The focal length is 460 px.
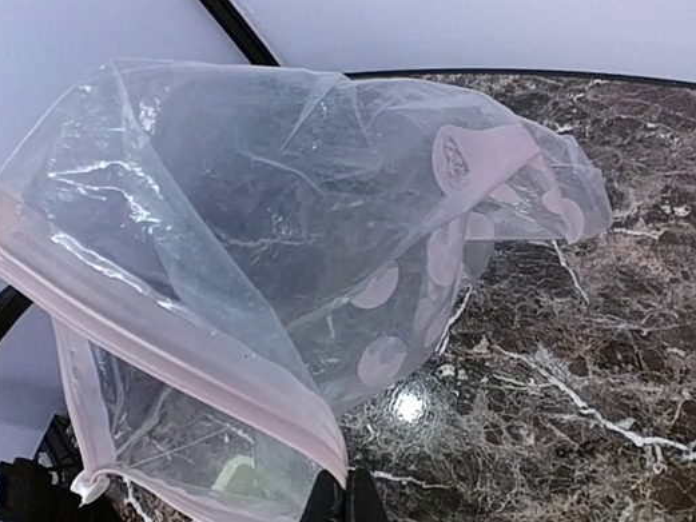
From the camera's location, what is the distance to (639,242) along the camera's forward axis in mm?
342

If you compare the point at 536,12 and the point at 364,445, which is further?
the point at 536,12

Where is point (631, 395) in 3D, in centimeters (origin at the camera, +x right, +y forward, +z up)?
(21.2, 28.8, -10.1)

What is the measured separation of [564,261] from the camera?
1.215 ft

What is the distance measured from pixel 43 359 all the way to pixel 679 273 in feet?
2.681

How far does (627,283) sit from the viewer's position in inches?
13.02

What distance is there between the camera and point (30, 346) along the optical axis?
0.578 meters

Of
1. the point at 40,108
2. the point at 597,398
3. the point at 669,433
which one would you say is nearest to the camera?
the point at 669,433

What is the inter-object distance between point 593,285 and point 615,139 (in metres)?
0.167

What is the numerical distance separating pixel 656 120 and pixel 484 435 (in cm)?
35.7

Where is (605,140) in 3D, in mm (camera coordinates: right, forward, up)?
(264, 406, 122)

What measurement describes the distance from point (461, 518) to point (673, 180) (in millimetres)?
349

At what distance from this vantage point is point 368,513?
0.073 metres

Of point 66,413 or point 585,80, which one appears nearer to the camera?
point 585,80

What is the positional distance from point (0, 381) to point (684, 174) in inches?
35.93

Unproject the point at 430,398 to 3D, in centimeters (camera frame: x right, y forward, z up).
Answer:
(6.9, 36.8, -11.5)

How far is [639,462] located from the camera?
10.26 inches

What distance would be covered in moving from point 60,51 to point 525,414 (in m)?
0.727

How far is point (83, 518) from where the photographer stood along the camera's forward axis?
44.0 centimetres

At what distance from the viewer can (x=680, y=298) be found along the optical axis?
301 millimetres

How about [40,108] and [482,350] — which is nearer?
[482,350]

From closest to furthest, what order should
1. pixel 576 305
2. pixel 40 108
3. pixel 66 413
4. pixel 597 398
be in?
pixel 597 398
pixel 576 305
pixel 40 108
pixel 66 413

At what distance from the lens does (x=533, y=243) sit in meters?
0.394
